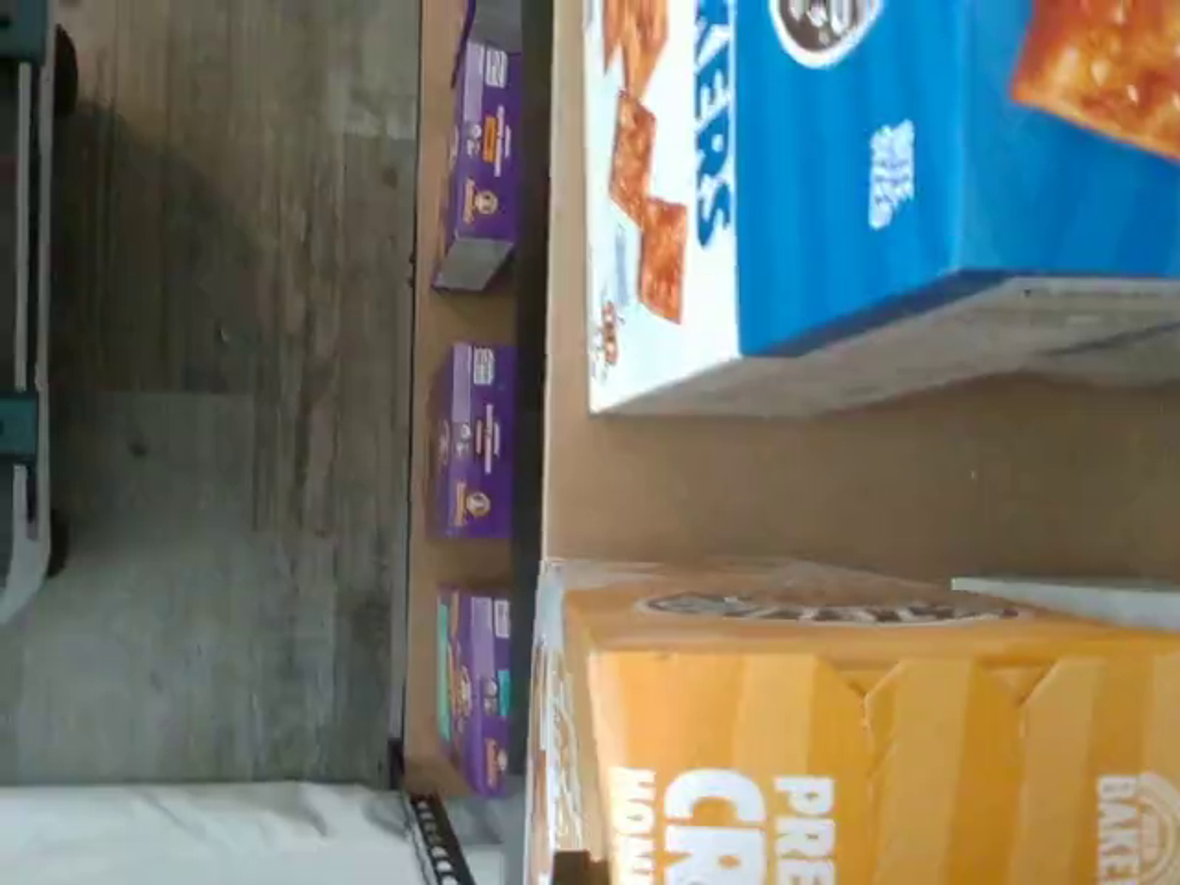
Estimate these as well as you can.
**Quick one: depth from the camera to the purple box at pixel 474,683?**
The estimated depth of the purple box at pixel 474,683 from the camera is 0.784 m.

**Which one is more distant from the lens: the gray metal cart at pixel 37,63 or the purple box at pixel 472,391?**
Comparing how far the gray metal cart at pixel 37,63 and the purple box at pixel 472,391 are from the camera, the farther is the purple box.

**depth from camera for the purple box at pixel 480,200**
The z-distance from the camera to the purple box at pixel 480,200 is 0.799 m.

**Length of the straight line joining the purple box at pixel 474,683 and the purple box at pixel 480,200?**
The distance from the purple box at pixel 474,683 to the purple box at pixel 480,200 is 0.344 m.

